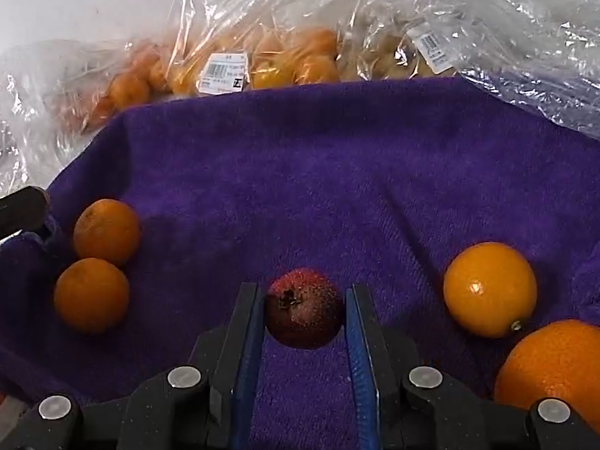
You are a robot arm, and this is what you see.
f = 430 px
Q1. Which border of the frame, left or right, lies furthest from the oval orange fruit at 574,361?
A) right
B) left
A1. B)

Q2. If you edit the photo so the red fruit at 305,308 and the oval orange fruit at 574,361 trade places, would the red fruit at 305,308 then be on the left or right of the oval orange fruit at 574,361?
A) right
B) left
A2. A)

